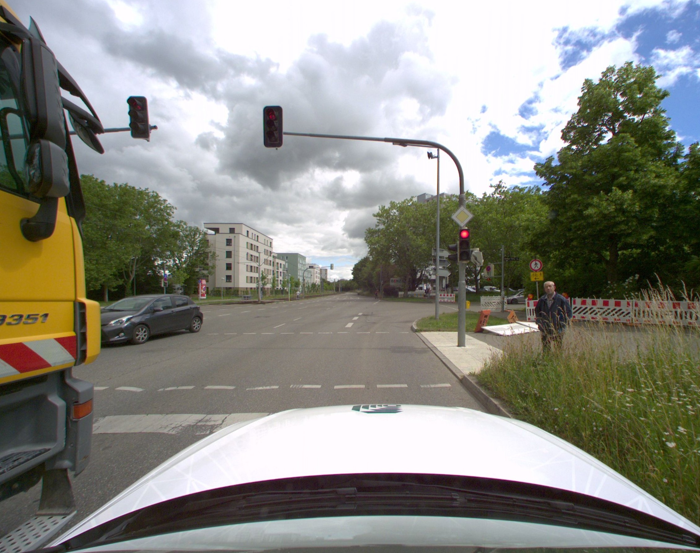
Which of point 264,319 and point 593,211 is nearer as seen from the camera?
point 593,211

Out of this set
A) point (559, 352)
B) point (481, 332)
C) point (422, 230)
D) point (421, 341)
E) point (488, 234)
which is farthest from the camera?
point (422, 230)

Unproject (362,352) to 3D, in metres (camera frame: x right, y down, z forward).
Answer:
(0.32, 1.91, 7.52)

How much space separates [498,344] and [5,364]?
476 centimetres

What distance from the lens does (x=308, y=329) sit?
11917 millimetres

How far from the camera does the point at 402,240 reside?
42.7 metres

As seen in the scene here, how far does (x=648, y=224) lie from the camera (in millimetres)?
11693

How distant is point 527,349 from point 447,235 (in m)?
36.7

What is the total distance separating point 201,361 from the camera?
274 inches

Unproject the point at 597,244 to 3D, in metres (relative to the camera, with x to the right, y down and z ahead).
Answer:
(12.89, -1.66, 14.79)

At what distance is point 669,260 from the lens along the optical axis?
45.1 ft

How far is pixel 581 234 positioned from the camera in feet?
52.6

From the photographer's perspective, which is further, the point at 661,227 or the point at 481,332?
the point at 661,227

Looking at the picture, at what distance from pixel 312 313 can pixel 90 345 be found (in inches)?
734

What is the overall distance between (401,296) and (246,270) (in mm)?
47440

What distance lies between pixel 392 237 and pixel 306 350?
36.0m

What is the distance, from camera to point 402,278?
5284cm

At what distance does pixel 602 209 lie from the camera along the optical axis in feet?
37.9

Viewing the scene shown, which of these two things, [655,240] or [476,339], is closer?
[476,339]

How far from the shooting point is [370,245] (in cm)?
4210

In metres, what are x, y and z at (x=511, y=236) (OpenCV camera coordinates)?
(18.18, -4.43, 32.67)

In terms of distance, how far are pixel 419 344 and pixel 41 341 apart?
7657 mm

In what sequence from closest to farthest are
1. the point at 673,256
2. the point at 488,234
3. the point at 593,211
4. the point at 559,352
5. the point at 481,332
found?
the point at 559,352
the point at 481,332
the point at 593,211
the point at 673,256
the point at 488,234
